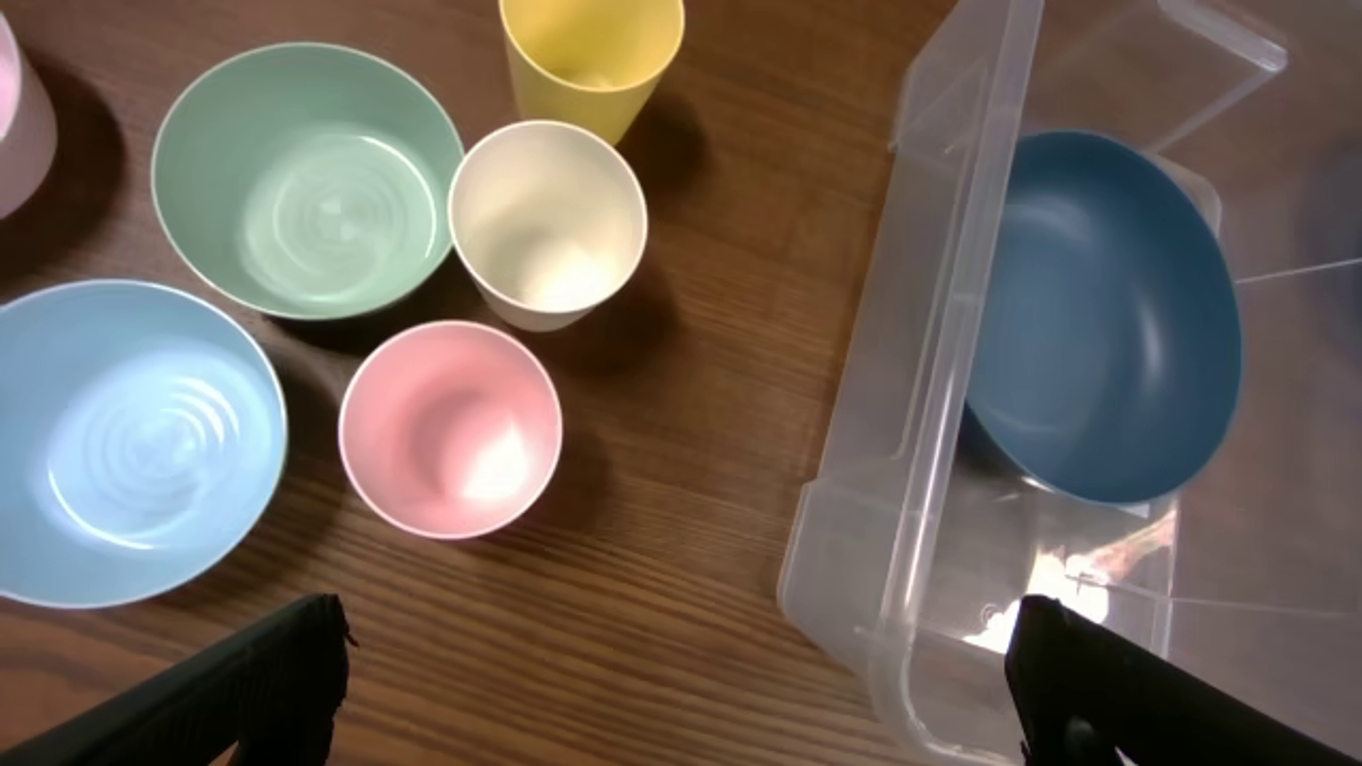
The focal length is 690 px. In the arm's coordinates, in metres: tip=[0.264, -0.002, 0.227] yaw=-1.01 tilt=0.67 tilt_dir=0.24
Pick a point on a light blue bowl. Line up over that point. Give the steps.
Light blue bowl: pixel (143, 435)
Going straight down, the gripper lands at: (554, 539)
Gap right in the picture ≈ -0.176 m
Gap up in the picture ≈ 0.042 m
Picture right, in the arm's axes = (cos(yaw), sin(yaw)) = (cos(-1.01), sin(-1.01)) = (0.532, -0.847)
Picture up, in the arm's axes = (-sin(yaw), cos(yaw)) = (0.847, 0.532)
Move = gap right × picture right + gap up × picture up = -0.176 × (0.532, -0.847) + 0.042 × (0.847, 0.532) = (-0.058, 0.171) m
Goal = tip + move = (0.264, -0.002) + (-0.058, 0.171) = (0.206, 0.169) m
Distance to move = √((-0.058)² + 0.171²) = 0.181 m
Lined up already (within 0.02 m)? 0.181 ≥ 0.02, so no
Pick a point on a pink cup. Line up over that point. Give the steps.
Pink cup: pixel (452, 415)
Going straight down, the gripper lands at: (554, 539)
Gap right in the picture ≈ -0.050 m
Gap up in the picture ≈ 0.055 m
Picture right, in the arm's axes = (cos(yaw), sin(yaw)) = (cos(-1.01), sin(-1.01)) = (0.532, -0.847)
Picture up, in the arm's axes = (-sin(yaw), cos(yaw)) = (0.847, 0.532)
Move = gap right × picture right + gap up × picture up = -0.050 × (0.532, -0.847) + 0.055 × (0.847, 0.532) = (0.020, 0.072) m
Goal = tip + move = (0.264, -0.002) + (0.020, 0.072) = (0.284, 0.070) m
Distance to move = √(0.020² + 0.072²) = 0.075 m
Lined up already (within 0.02 m)? 0.075 ≥ 0.02, so no
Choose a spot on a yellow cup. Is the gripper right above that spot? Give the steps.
Yellow cup: pixel (592, 50)
Going straight down, the gripper lands at: (554, 539)
Gap right in the picture ≈ 0.006 m
Gap up in the picture ≈ 0.245 m
Picture right, in the arm's axes = (cos(yaw), sin(yaw)) = (cos(-1.01), sin(-1.01)) = (0.532, -0.847)
Picture up, in the arm's axes = (-sin(yaw), cos(yaw)) = (0.847, 0.532)
Move = gap right × picture right + gap up × picture up = 0.006 × (0.532, -0.847) + 0.245 × (0.847, 0.532) = (0.211, 0.125) m
Goal = tip + move = (0.264, -0.002) + (0.211, 0.125) = (0.475, 0.123) m
Distance to move = √(0.211² + 0.125²) = 0.245 m
Lined up (within 0.02 m)? 0.245 ≥ 0.02, so no
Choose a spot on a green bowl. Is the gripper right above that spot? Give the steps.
Green bowl: pixel (309, 150)
Going straight down, the gripper lands at: (554, 539)
Gap right in the picture ≈ -0.124 m
Gap up in the picture ≈ 0.179 m
Picture right, in the arm's axes = (cos(yaw), sin(yaw)) = (cos(-1.01), sin(-1.01)) = (0.532, -0.847)
Picture up, in the arm's axes = (-sin(yaw), cos(yaw)) = (0.847, 0.532)
Move = gap right × picture right + gap up × picture up = -0.124 × (0.532, -0.847) + 0.179 × (0.847, 0.532) = (0.086, 0.200) m
Goal = tip + move = (0.264, -0.002) + (0.086, 0.200) = (0.350, 0.198) m
Distance to move = √(0.086² + 0.200²) = 0.218 m
Lined up (within 0.02 m)? 0.218 ≥ 0.02, so no
